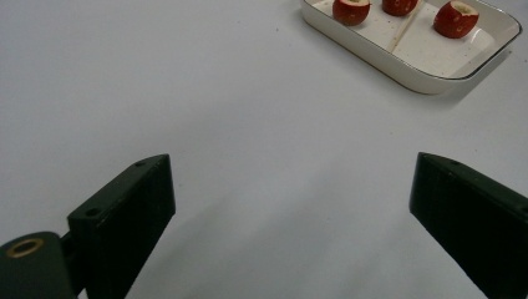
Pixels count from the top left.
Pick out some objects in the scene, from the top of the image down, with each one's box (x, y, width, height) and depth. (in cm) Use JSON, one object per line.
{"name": "white enamel tray", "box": [301, 0, 221, 93], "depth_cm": 21.3}
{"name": "wooden stick", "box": [387, 0, 36, 54], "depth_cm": 22.0}
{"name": "red round fruit", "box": [433, 1, 46, 38], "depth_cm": 22.0}

